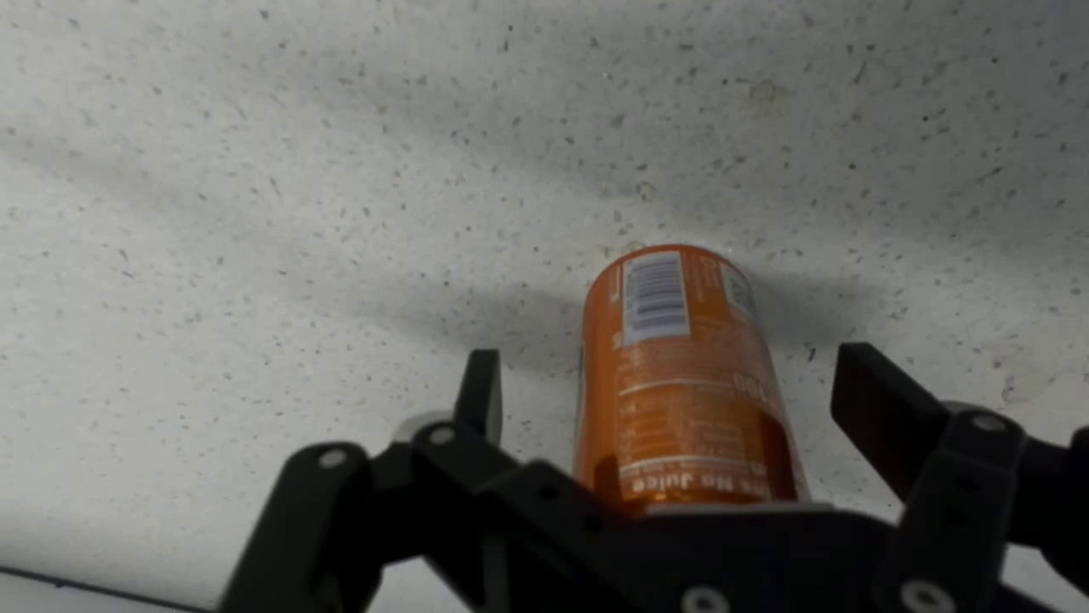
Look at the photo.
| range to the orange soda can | 15 cm. |
